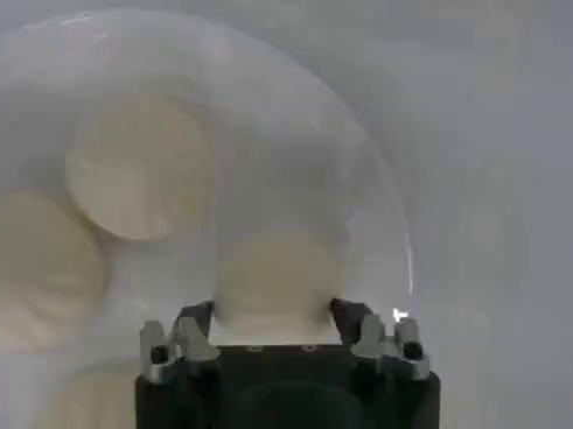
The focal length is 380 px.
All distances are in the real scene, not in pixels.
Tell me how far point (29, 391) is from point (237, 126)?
189 mm

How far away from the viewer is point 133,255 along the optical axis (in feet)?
0.692

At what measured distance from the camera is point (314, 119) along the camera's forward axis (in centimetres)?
22.8

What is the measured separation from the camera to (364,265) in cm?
24.8

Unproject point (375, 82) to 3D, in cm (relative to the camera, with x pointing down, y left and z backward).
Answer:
(-8.8, -5.8, -25.8)

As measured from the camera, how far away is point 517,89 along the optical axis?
0.956ft

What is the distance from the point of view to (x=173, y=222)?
0.699 feet

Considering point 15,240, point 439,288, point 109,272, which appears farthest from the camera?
point 439,288

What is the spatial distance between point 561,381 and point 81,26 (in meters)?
0.411

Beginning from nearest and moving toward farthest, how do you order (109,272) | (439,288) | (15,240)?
(15,240)
(109,272)
(439,288)

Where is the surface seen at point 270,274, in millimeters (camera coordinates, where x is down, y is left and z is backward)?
(31, 9, -197)

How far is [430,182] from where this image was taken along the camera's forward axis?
0.272 m

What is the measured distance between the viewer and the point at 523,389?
301 mm

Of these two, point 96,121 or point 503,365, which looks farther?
point 503,365

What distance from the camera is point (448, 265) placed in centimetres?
27.8

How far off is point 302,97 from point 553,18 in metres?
0.217

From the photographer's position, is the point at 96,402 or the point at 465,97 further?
the point at 465,97

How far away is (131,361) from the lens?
0.212 m

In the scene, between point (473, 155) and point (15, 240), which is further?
point (473, 155)

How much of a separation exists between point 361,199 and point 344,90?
0.073 m

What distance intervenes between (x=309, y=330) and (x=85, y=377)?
13.0 cm

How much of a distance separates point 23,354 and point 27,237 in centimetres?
6.7

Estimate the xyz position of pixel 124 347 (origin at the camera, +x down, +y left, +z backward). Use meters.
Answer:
(0.077, 0.094, -0.211)
